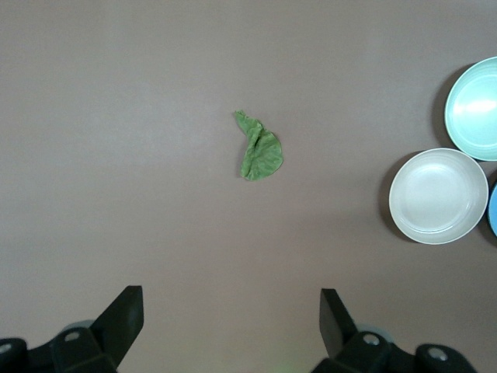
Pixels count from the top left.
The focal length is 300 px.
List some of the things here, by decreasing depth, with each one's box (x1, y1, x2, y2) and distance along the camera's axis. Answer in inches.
- green leaf: [235, 110, 283, 181]; 24.7 in
- white bowl: [389, 148, 488, 245]; 24.5 in
- mint green bowl: [445, 57, 497, 161]; 23.3 in

